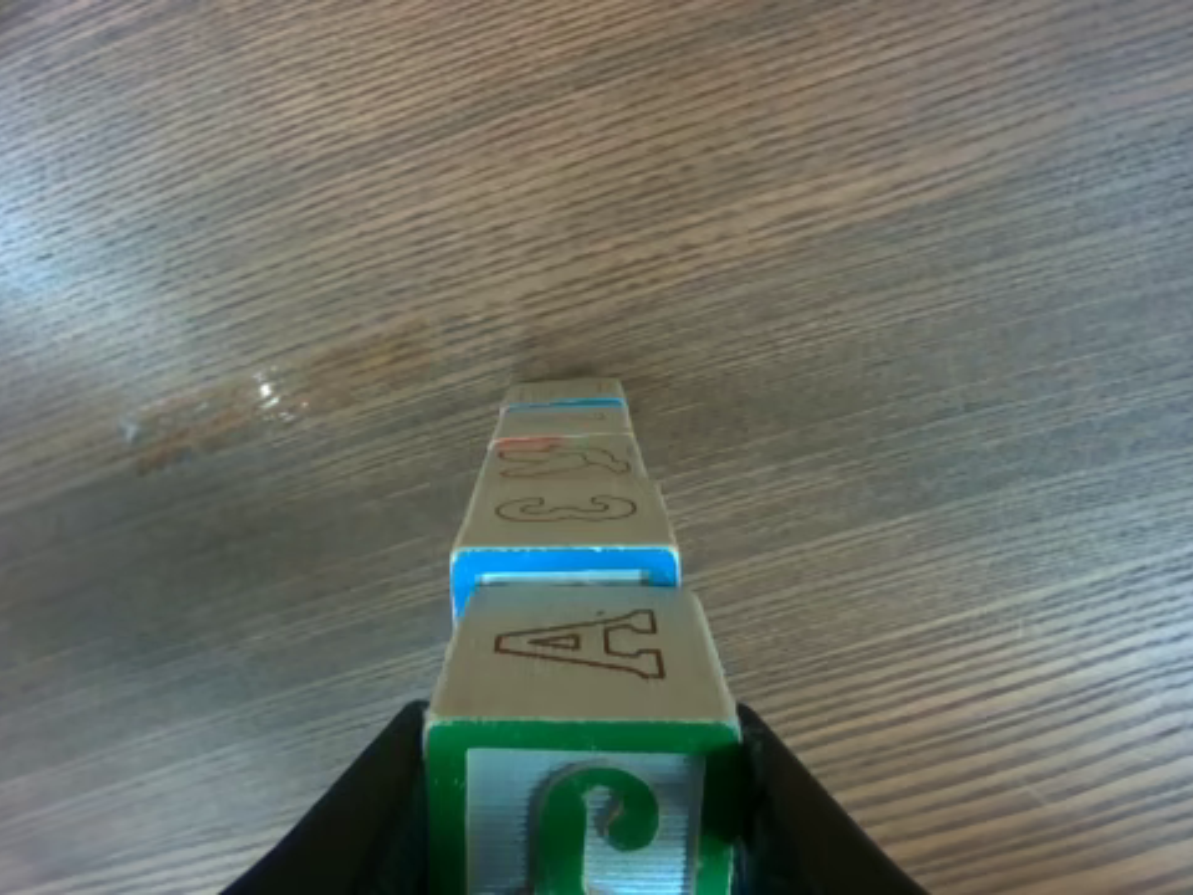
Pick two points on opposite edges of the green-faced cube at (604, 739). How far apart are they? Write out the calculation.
Physical span ≈ 2.9 cm
Edges: (426, 739), (736, 739)
Span in the image = 736 − 426 = 310 px
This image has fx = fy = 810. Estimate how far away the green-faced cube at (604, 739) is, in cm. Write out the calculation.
Depth = focal length × physical span ÷ span in the image = 810 × 2.9 ÷ 310 = 7.6 cm
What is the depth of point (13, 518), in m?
0.229
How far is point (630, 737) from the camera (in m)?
0.075
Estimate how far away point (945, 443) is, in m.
0.225
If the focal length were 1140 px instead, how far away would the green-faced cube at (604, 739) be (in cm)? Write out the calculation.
Depth = focal length × physical span ÷ span in the image = 1140 × 2.9 ÷ 310 = 10.7 cm
